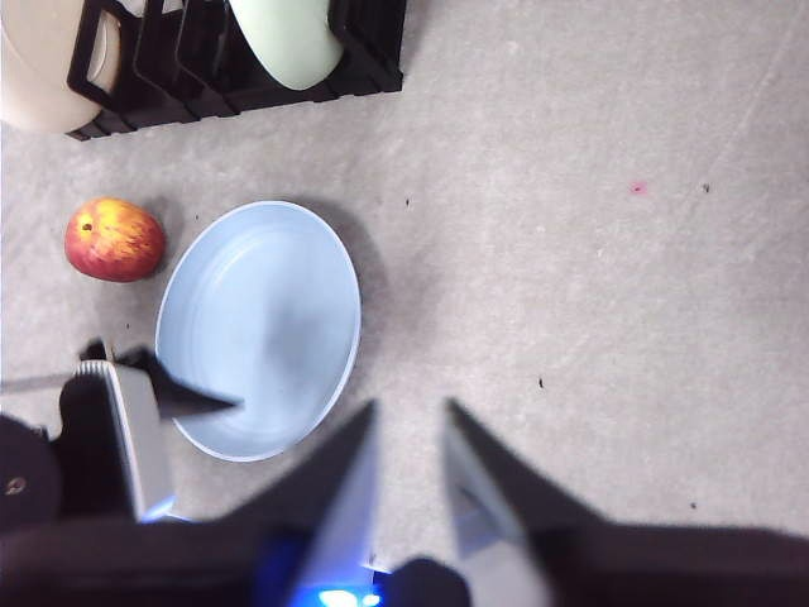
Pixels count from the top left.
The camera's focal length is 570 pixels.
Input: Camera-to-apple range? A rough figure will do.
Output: 48 cm
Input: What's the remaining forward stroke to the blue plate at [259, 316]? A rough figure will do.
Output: 32 cm
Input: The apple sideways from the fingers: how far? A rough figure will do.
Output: left 25 cm
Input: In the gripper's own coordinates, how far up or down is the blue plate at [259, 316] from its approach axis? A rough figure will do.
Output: down 11 cm
